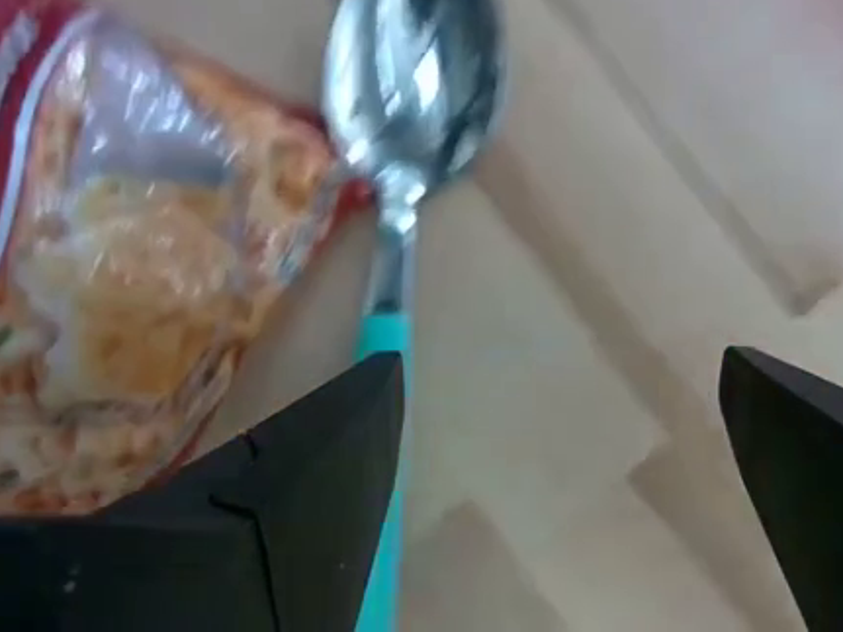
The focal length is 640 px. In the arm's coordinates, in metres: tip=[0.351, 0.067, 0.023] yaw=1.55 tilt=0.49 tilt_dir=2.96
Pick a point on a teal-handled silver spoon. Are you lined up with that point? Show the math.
Teal-handled silver spoon: pixel (407, 36)
Where the gripper would land: (549, 377)
Error right in the image ~ -0.031 m
Error up in the image ~ 0.069 m
Image right, in the arm's axes = (cos(yaw), sin(yaw)) = (cos(1.55), sin(1.55)) = (0.021, 1.000)
Image up, in the arm's axes = (-sin(yaw), cos(yaw)) = (-1.000, 0.021)
Move = error right * image right + error up * image up = -0.031 * (0.021, 1.000) + 0.069 * (-1.000, 0.021) = (-0.070, -0.030) m
Goal = tip + move = (0.351, 0.067) + (-0.070, -0.030) = (0.281, 0.037) m
Length of the move = sqrt((-0.070)**2 + (-0.030)**2) = 0.076 m
Lined up (within 0.02 m)? 0.076 >= 0.02, so no
